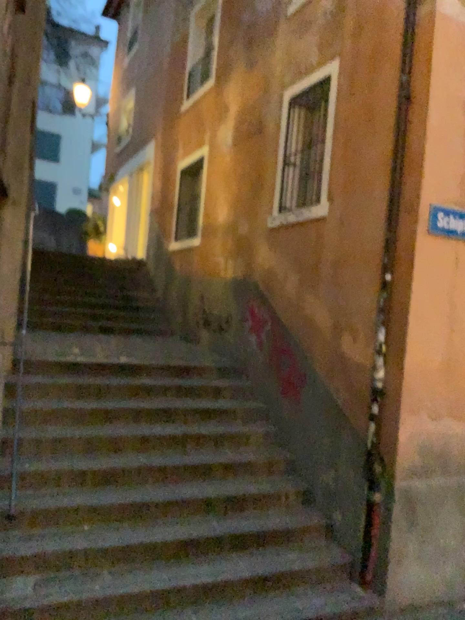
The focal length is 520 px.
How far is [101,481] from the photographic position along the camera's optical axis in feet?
13.2

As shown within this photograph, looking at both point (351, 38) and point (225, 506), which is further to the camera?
point (351, 38)

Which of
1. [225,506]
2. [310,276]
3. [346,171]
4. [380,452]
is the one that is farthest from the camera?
[310,276]

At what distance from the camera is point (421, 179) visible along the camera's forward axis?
12.6ft

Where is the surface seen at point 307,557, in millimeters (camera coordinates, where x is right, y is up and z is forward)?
(562, -1878, 3865)

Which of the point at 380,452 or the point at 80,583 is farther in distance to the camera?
the point at 380,452

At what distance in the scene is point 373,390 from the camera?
399cm

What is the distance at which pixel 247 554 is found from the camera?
148 inches

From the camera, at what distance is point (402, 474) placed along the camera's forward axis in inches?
153

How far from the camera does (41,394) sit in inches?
176

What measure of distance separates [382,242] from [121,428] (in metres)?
2.65

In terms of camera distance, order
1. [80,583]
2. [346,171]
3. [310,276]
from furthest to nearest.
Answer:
[310,276]
[346,171]
[80,583]

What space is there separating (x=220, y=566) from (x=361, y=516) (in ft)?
3.70

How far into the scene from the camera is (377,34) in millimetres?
4227

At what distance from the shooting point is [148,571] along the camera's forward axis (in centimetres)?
341

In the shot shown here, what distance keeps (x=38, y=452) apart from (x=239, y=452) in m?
1.71

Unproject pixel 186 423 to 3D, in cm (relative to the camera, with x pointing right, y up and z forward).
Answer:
(-42, -111, 481)

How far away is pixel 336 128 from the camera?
15.4 ft

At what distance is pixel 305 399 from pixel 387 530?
1.32m

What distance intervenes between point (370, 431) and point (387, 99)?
2591 millimetres

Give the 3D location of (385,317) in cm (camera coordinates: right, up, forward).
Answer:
(115, -11, 391)

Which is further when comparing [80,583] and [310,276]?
[310,276]

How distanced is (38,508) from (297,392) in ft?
7.91
